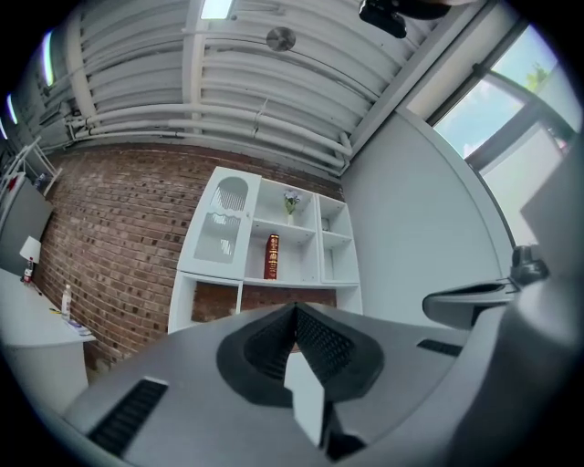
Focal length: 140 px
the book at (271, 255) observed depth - 29.6 inches
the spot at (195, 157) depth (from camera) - 44.6 inches
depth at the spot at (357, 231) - 51.5 inches
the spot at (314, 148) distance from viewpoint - 54.4 inches
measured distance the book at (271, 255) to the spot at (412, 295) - 37.4 inches
